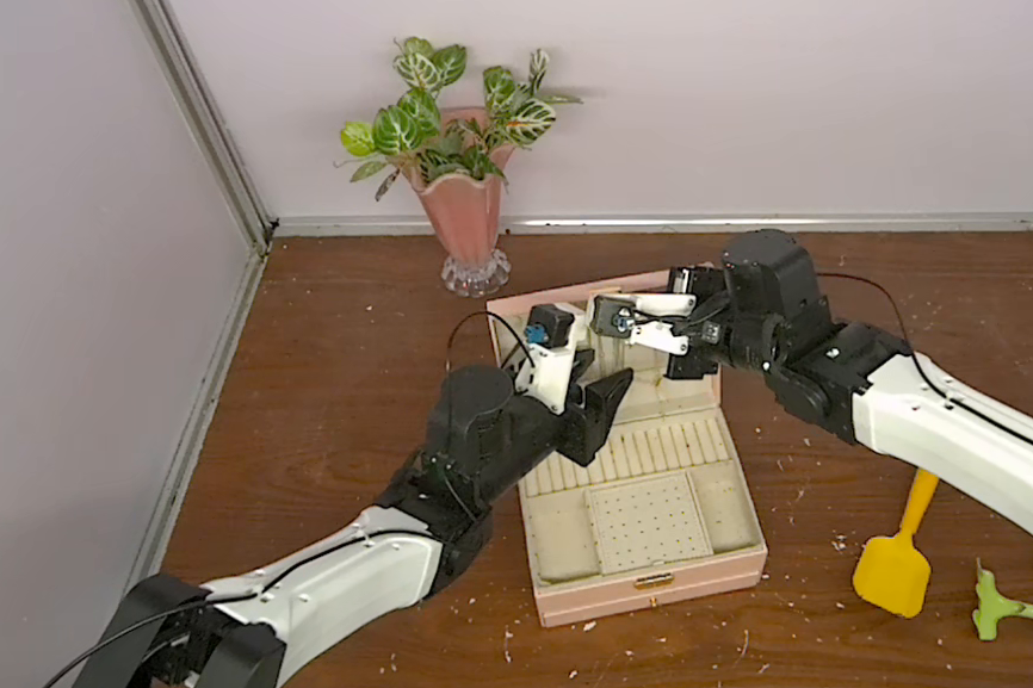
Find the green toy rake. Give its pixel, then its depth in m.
(985, 621), 0.865 m
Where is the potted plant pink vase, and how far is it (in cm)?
(456, 159), 103.4 cm
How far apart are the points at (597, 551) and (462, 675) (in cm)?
18.2
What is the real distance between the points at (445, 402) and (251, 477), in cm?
47.1
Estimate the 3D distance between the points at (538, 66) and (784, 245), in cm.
46.2
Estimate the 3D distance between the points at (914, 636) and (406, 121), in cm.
74.5
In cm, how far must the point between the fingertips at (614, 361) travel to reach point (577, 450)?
10.7
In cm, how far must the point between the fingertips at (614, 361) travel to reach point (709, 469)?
16.8
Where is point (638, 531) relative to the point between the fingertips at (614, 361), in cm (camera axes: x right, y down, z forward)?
2.4, 17.0, 2.0
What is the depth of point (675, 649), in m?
0.860
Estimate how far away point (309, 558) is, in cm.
53.4
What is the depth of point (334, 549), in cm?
55.7
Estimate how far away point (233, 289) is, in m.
1.239
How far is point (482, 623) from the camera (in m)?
0.884
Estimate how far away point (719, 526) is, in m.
0.899
